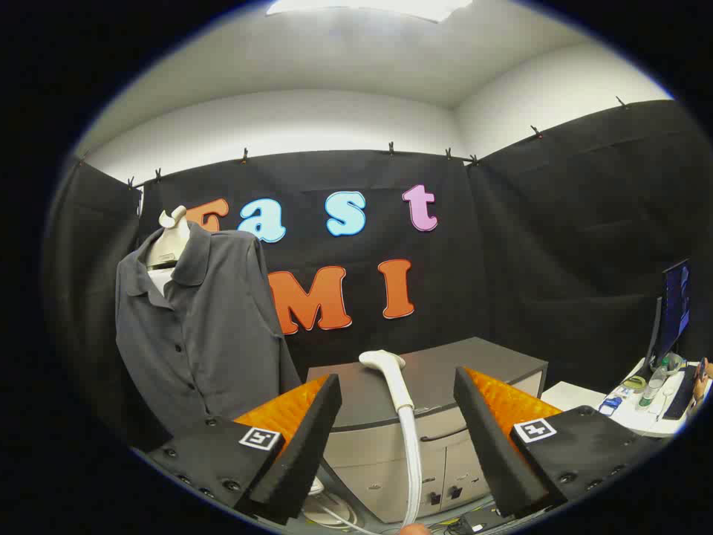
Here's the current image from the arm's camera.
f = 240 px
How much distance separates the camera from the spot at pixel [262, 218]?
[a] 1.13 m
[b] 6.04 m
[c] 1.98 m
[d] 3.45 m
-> a
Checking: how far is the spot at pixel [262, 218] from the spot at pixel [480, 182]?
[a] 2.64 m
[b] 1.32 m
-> b
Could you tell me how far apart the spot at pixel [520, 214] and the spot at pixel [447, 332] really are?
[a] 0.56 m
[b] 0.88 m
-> b
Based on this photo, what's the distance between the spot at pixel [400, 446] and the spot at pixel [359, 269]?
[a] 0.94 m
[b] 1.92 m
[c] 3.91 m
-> a
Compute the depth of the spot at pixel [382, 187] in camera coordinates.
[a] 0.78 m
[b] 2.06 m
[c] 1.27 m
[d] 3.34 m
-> c
